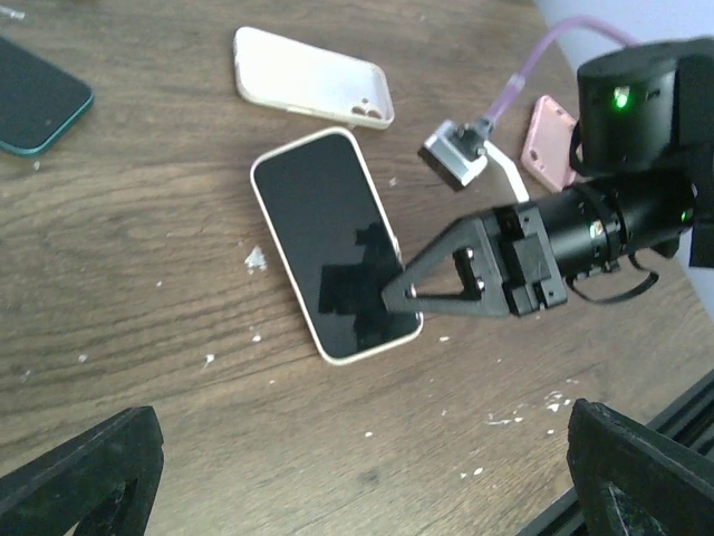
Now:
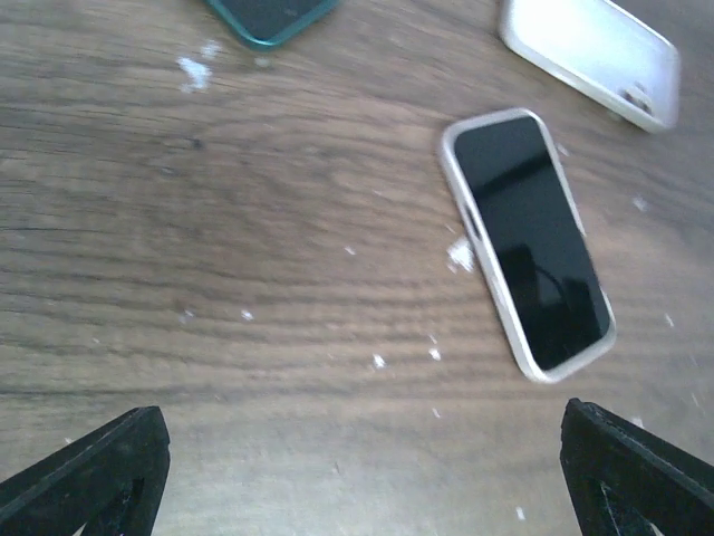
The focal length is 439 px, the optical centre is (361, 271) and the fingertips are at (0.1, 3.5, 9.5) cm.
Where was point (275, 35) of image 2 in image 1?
[43, 142]
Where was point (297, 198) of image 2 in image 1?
[100, 257]
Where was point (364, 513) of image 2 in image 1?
[232, 475]
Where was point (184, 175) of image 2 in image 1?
out of view
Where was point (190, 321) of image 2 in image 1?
[31, 377]
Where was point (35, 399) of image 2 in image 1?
out of view
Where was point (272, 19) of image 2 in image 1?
[36, 131]
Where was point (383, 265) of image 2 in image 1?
[190, 286]
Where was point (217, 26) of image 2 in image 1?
out of view
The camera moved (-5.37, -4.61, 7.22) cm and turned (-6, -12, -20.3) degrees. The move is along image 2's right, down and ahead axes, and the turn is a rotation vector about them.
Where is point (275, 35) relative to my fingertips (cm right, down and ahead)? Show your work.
Match in image 1: (43, 142)
Lens distortion: too large to triangulate
Depth ≈ 21.0 cm
Right of the camera = (x - centre x) * depth / focal length = (275 - 361) * 21.0 / 439 = -4.1 cm
Down from the camera = (y - centre y) * depth / focal length = (35 - 271) * 21.0 / 439 = -11.3 cm
Offset = (right, down, depth) - fingertips = (-4.1, -11.3, 21.0) - (0.1, 3.5, 9.5) = (-4.2, -14.8, 11.5) cm
Is that point where the fingertips would close? no
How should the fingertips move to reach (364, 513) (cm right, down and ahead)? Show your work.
Match in image 1: (232, 475)
Lens distortion: small
Without the rotation = (232, 475) rotated by (6, 12, 20.3) degrees = (280, 377)
Disparity in y = 377 - 513 = -136 px
Pixels from centre = 377 - 271 = 106 px
Depth = (focal length * move down - pixels from centre * move ahead) / disparity = (439 * (-4.61) - 106 * 7.22) / (-136) = (-2023.79 - 765.32) / (-136) = -2789.11 / (-136) = 20.5 cm
Right of the camera = (x - centre x) * depth / focal length = (364 - 361) * 20.5 / 439 = 0.1 cm
Down from the camera = (y - centre y) * depth / focal length = (513 - 271) * 20.5 / 439 = 11.3 cm
Offset = (right, down, depth) - fingertips = (0.1, 11.3, 20.5) - (0.1, 3.5, 9.5) = (0.0, 7.8, 11.0) cm
Is that point where the fingertips would close? no
